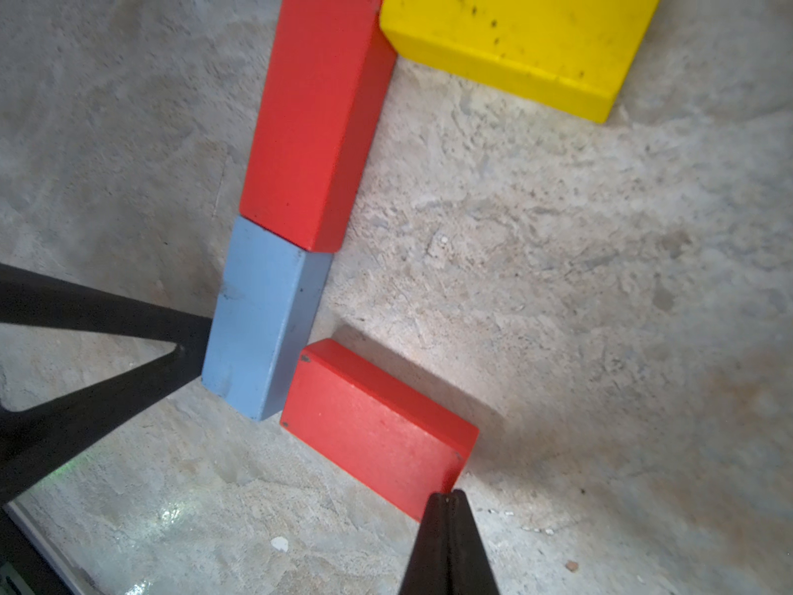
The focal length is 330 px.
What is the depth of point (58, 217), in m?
0.16
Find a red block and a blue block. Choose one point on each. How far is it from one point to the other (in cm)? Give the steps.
Red block: at (400, 443), depth ≈ 9.8 cm
Blue block: at (274, 275), depth ≈ 10.5 cm
Difference in the image plane ≈ 6.1 cm
Depth difference = 10.5 − 9.8 = 0.7 cm
Distance = √(difference in the image plane² + depth difference²) = √(6.1² + 0.7²) = 6.1 cm
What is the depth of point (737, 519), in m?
0.09
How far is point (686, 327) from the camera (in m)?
0.09
